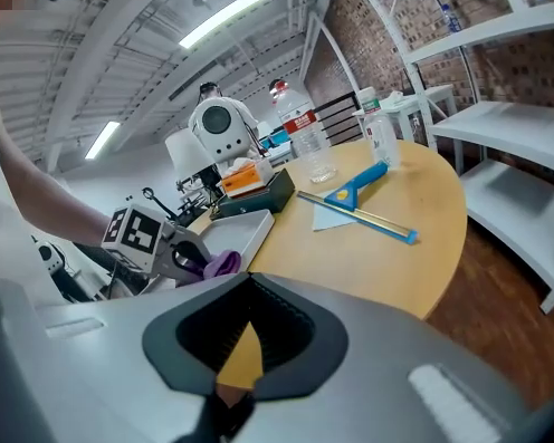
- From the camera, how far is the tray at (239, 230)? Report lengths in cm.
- 41.2 centimetres
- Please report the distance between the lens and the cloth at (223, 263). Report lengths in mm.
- 272 millimetres
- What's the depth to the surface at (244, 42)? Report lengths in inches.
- 70.2 inches
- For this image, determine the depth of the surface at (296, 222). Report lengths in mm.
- 343 millimetres
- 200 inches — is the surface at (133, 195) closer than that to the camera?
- yep
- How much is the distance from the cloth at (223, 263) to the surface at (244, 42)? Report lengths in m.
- 3.326 metres
